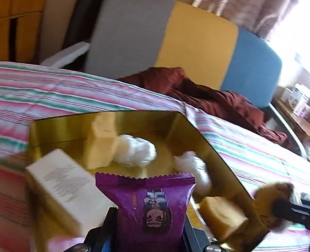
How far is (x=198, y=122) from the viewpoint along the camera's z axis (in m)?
0.496

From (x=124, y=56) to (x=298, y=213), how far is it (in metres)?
0.997

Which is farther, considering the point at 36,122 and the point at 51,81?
the point at 51,81

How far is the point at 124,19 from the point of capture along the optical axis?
2.920ft

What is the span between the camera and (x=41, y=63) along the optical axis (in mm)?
587

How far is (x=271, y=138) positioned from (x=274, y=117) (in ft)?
1.634

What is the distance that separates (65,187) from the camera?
169mm

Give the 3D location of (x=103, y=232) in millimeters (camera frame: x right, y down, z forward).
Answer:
(-25, 51, 77)

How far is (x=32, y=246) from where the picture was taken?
0.109 metres

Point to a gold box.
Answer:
[221,163]

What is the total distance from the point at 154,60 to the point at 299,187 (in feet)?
2.840

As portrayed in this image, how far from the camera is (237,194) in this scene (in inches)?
9.90

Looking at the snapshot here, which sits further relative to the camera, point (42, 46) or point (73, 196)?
point (42, 46)

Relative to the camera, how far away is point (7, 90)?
0.376m

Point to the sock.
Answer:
(270,203)

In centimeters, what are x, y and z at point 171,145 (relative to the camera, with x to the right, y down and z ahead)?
(3.3, 3.7, 36.2)

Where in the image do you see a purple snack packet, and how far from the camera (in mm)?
(150, 212), 86 mm

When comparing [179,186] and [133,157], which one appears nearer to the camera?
[179,186]

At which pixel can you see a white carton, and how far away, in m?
(63, 184), 0.170 m

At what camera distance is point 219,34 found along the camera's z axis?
3.007ft

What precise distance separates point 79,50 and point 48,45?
591mm
